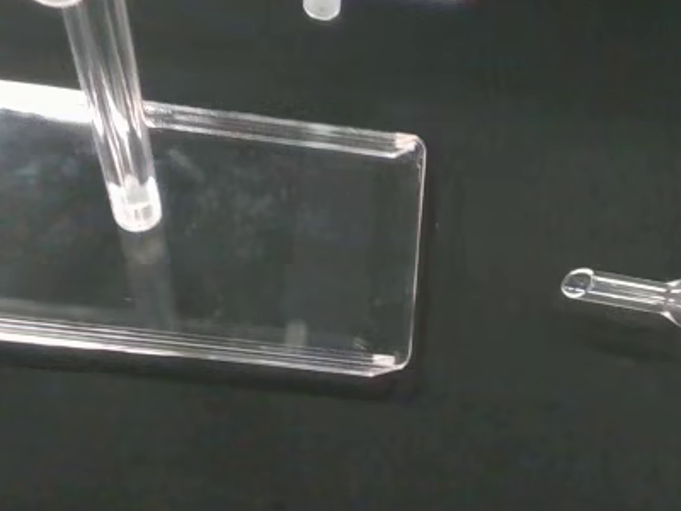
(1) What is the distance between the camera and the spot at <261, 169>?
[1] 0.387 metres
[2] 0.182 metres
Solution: 1
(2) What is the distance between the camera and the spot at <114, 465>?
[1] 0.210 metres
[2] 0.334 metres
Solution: 2
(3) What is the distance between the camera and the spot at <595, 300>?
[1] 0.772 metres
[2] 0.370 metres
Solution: 2
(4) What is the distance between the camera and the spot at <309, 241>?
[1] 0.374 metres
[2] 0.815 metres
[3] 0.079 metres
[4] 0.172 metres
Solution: 1
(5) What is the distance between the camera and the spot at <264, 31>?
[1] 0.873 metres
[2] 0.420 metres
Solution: 2
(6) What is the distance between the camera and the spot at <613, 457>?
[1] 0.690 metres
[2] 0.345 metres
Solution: 2
